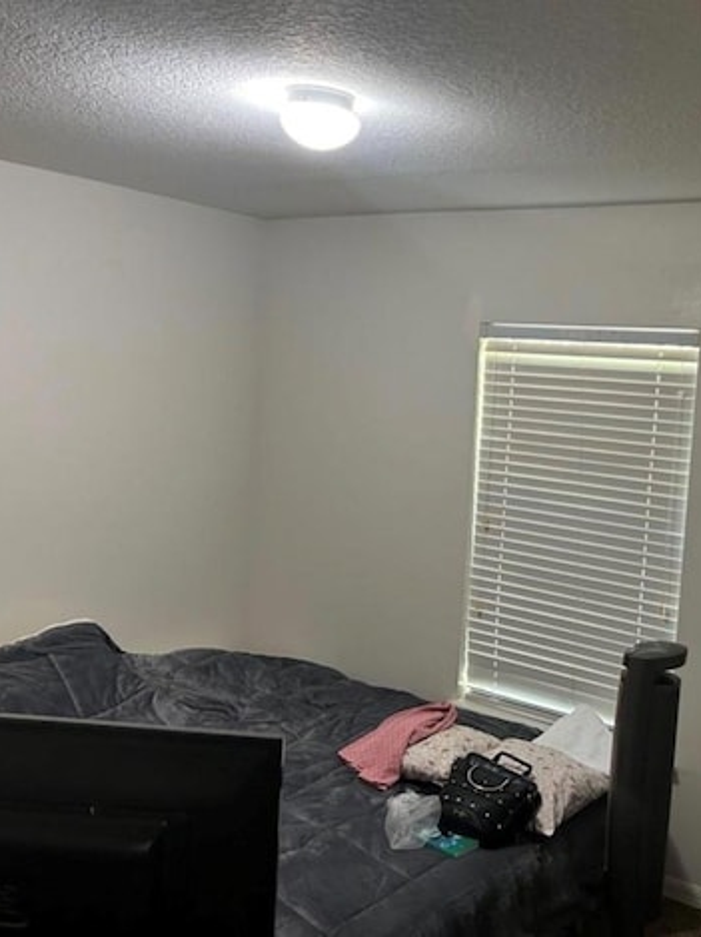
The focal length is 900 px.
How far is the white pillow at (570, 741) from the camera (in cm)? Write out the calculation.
Edge pixels: (534, 739), (610, 773)
True size ≈ 29.1 cm
Size in pixels = √((610 − 534)² + (773 − 739)²) = 83 px
Depth = focal length × true size ÷ size in pixels = 900 × 29.1 ÷ 83 = 315.5 cm
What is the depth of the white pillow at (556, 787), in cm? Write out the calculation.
Edge pixels: (505, 739), (568, 820)
True size ≈ 31.2 cm
Size in pixels = √((568 − 505)² + (820 − 739)²) = 103 px
Depth = focal length × true size ÷ size in pixels = 900 × 31.2 ÷ 103 = 272.6 cm
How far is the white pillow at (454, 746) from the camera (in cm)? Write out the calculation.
Edge pixels: (405, 779), (478, 730)
True size ≈ 28.2 cm
Size in pixels = √((478 − 405)² + (779 − 730)²) = 88 px
Depth = focal length × true size ÷ size in pixels = 900 × 28.2 ÷ 88 = 288.4 cm
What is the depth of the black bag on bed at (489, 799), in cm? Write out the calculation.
Edge pixels: (439, 797), (541, 797)
True size ≈ 28.9 cm
Size in pixels = 541 − 439 = 102 px
Depth = focal length × true size ÷ size in pixels = 900 × 28.9 ÷ 102 = 255.0 cm
